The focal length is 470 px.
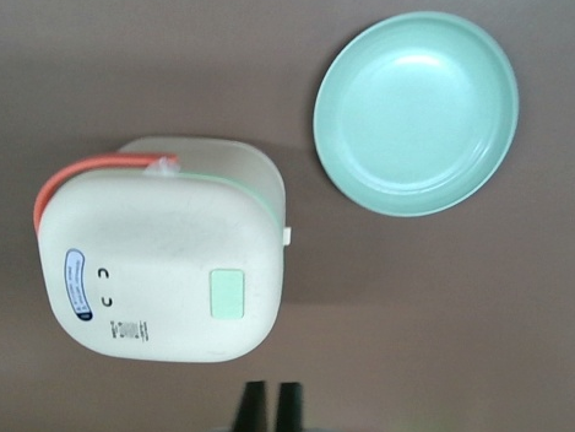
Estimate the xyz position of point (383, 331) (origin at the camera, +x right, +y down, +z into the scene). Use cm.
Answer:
(12.1, 14.7, 58.8)

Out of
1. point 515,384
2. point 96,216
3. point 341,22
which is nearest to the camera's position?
point 96,216

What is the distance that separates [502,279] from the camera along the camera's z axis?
1.807 feet

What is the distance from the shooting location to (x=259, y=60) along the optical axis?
1.553 ft

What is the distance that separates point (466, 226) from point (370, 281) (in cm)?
12.7

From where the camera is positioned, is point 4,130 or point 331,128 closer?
point 331,128

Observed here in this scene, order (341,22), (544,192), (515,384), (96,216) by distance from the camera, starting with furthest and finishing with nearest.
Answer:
(515,384) → (544,192) → (341,22) → (96,216)

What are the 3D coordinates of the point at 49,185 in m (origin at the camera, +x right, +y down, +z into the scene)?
(-0.187, -0.023, 0.379)

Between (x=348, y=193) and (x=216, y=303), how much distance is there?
20.1 centimetres

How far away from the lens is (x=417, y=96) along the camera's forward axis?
47.1 centimetres

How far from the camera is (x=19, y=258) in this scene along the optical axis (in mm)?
572

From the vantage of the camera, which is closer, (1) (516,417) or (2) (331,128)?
(2) (331,128)

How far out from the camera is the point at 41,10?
46.8 cm

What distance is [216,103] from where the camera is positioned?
49.1 centimetres

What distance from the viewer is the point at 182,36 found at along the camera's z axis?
1.540ft

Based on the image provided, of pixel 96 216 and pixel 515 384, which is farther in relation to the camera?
pixel 515 384

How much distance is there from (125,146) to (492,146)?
36.8 cm

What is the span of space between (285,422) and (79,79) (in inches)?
18.32

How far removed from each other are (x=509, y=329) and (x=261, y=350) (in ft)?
1.035

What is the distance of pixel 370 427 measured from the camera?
65.2cm

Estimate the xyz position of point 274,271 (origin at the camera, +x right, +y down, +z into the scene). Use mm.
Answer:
(-10, 44, 371)

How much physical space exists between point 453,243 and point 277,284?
0.833 ft

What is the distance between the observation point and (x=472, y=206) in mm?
519
